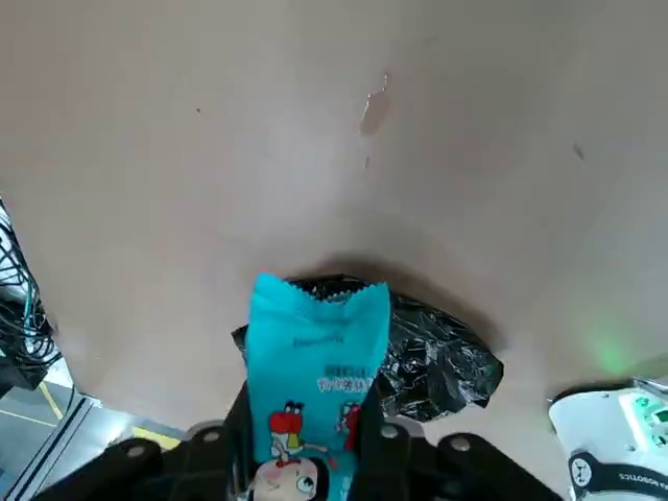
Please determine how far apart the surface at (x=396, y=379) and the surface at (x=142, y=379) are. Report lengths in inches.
It comes to 23.4 in.
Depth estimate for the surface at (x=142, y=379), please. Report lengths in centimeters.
93.0 cm, roughly.
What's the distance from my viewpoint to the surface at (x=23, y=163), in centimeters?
About 54.3 cm.
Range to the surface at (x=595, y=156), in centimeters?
About 39.8 cm.
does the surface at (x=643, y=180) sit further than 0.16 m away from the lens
yep
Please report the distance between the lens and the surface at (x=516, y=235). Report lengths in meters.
Maybe 0.478 m.
